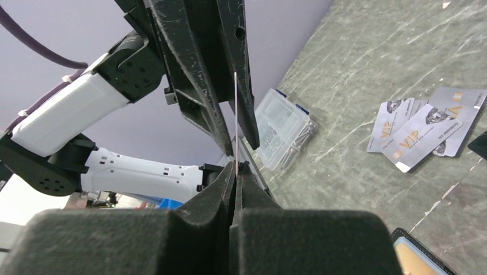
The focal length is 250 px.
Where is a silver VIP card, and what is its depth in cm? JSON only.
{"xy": [432, 125], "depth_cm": 31.1}
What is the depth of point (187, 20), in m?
0.164
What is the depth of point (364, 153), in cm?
38.5
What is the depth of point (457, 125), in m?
0.289
